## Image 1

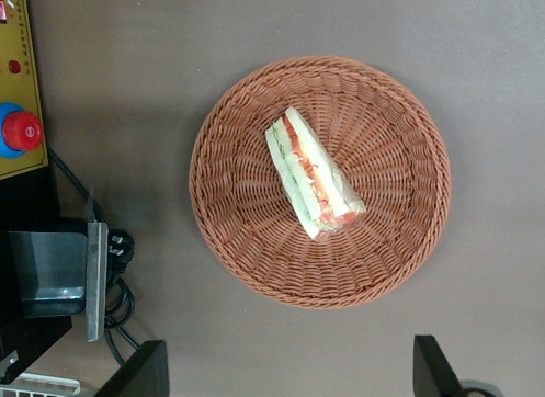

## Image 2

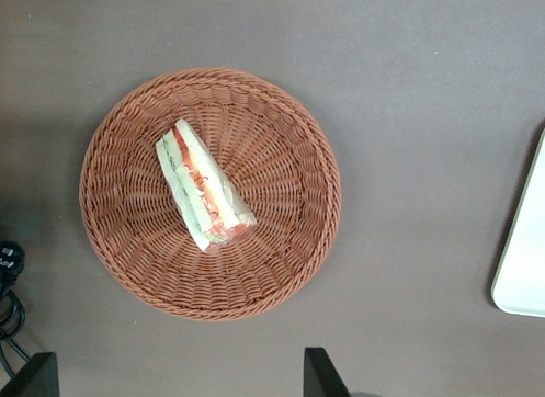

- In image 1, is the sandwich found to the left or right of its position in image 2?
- Right
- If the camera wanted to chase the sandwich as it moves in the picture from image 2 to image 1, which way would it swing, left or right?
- Right
